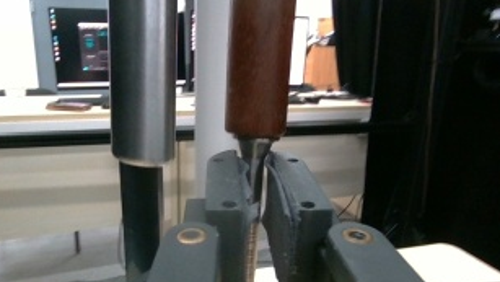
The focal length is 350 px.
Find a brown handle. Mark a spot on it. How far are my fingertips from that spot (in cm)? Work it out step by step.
Where the fingertips would meet: pixel (251, 178), depth ≈ 11.2 cm
Brown handle: pixel (250, 77), depth ≈ 10.0 cm
Forward = object depth − fingertip depth = 10.0 − 11.2 = -1.2 cm
Right of the fingertips ≈ -0.2 cm
Down from the fingertips ≈ -2.9 cm
Distance = √(forward² + right² + down²) = √((-1.2)² + (-0.2)² + (-2.9)²) = 3.1 cm
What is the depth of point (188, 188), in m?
1.532
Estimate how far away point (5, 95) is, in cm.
166.4
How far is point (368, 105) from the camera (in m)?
1.654
